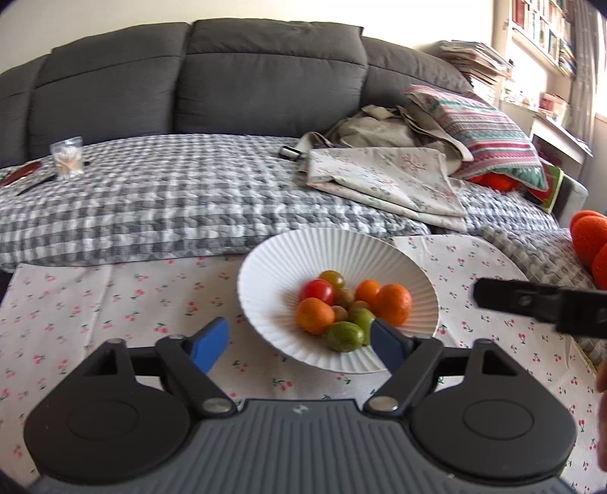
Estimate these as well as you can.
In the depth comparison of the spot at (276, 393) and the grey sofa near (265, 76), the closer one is the spot at (276, 393).
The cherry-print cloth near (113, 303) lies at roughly 0.279 metres from the camera.
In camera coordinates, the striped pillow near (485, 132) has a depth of 0.554 metres.
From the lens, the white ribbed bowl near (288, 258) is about 0.340 metres away.
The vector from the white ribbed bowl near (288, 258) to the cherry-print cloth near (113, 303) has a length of 0.222 metres.
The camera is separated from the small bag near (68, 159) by 0.400 metres.
